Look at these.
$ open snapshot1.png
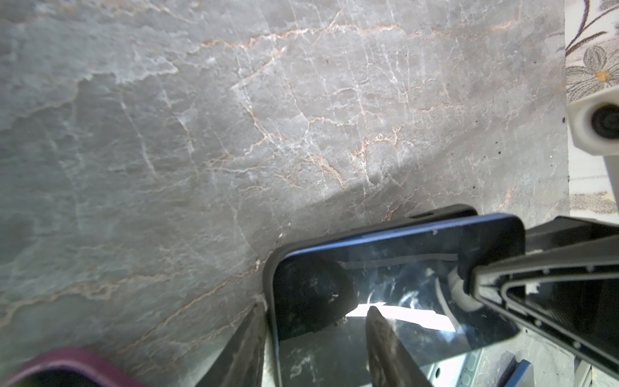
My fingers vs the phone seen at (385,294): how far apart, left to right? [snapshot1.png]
Right by 3.6 centimeters.
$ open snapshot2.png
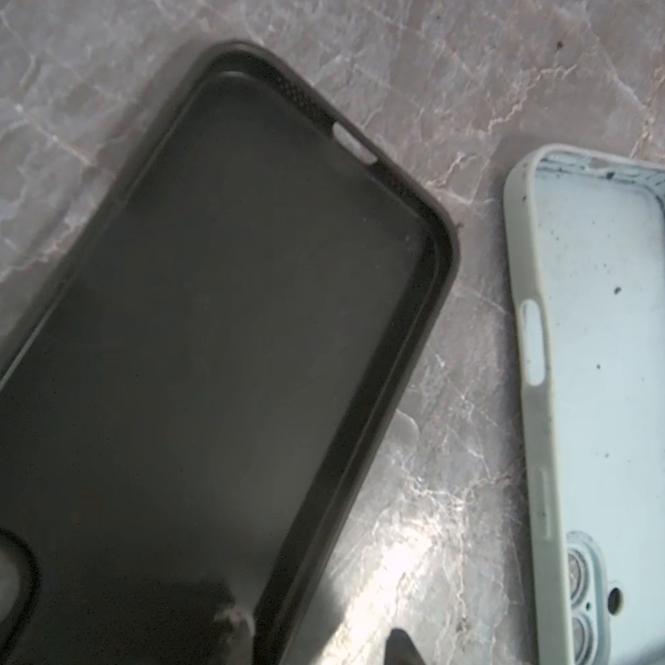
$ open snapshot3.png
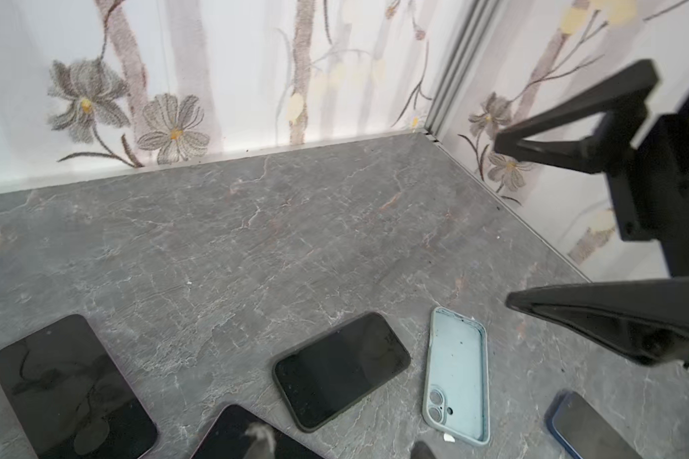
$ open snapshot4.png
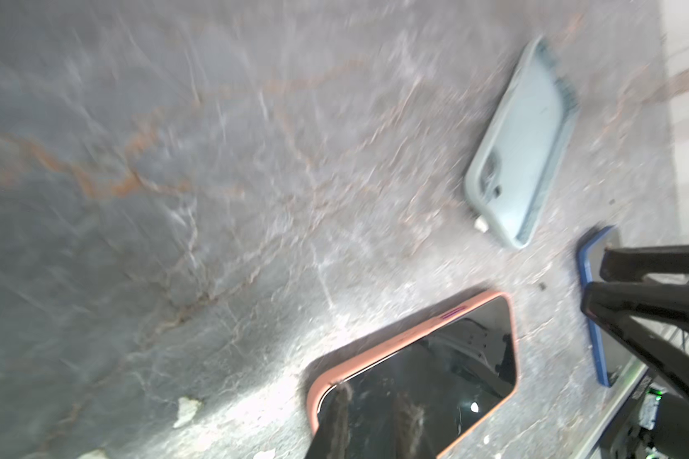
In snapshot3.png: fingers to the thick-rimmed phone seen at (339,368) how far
Approx. 27.5 centimeters.
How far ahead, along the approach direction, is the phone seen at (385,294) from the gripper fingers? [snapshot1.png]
Approx. 1.5 centimeters.
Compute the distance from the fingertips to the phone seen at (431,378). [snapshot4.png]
Approx. 8.0 centimeters.
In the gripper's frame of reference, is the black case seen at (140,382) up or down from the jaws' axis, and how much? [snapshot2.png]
Up by 4.7 centimeters.
